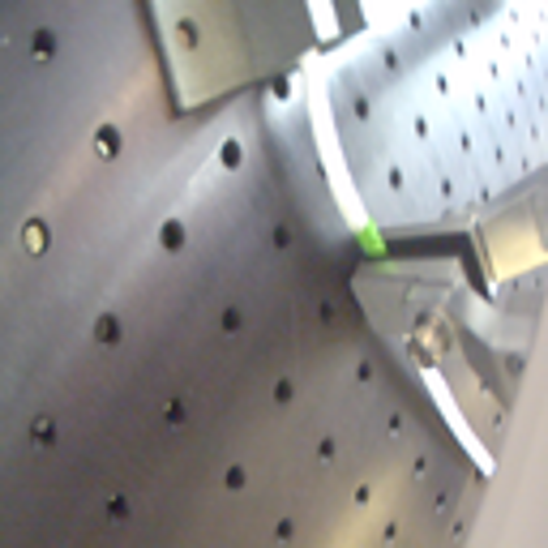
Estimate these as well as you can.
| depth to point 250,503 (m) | 0.128 |
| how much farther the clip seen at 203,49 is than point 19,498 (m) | 0.022 |
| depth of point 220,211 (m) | 0.121 |
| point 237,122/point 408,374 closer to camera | point 237,122 |
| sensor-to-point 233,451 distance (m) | 0.124 |
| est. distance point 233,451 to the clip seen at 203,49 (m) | 0.084 |
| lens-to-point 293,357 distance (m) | 0.136 |
